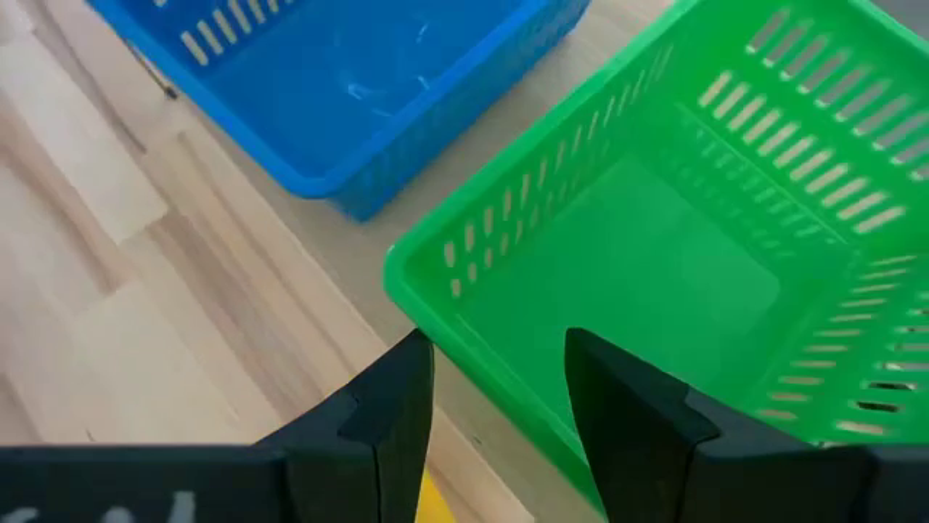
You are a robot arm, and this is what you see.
| gripper advance to level with the green basket @ (694, 220) | 155mm |
| hand lateral shift for the green basket @ (694, 220) | 116mm right |
